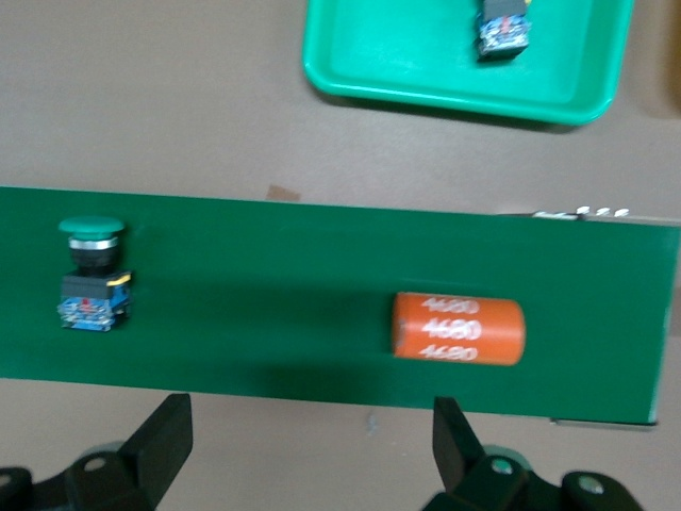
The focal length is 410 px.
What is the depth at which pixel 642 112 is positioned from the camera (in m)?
0.350

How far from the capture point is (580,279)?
29.9 centimetres

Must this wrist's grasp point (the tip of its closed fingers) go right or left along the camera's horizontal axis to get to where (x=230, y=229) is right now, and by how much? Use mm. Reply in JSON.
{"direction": "left", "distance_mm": 71}

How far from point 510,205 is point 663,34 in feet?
0.612

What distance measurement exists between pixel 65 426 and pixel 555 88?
1.808 feet

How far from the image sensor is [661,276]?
298 mm

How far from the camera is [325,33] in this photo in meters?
0.339

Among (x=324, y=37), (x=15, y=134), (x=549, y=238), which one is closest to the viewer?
(x=549, y=238)

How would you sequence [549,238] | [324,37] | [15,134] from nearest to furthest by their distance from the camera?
[549,238], [324,37], [15,134]

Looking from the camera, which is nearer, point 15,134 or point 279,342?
point 279,342

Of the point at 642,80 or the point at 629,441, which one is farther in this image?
the point at 629,441

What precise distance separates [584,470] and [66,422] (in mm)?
500

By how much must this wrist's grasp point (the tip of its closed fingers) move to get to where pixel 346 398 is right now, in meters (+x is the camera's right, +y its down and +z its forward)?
(0.013, 0.047, 0.147)

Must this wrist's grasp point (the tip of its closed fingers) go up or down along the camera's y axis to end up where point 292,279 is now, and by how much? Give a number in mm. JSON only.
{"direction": "up", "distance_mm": 43}

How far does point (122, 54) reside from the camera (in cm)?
35.9

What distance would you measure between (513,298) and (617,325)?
0.081 metres

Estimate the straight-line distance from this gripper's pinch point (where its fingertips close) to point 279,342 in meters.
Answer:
0.149

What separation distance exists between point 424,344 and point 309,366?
0.302 feet

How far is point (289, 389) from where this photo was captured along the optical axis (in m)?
0.311

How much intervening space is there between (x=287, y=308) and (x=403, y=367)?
0.097m

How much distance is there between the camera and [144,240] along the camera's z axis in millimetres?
303

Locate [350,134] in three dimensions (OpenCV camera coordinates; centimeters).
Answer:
(0.6, -10.7, 35.9)

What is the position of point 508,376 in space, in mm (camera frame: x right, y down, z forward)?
(123, 89, 307)

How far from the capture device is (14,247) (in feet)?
0.999

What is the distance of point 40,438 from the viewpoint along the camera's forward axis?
400mm

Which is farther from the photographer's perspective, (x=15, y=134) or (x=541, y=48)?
(x=15, y=134)

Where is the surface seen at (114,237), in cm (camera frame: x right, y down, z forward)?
(-16.5, -1.4, 29.5)
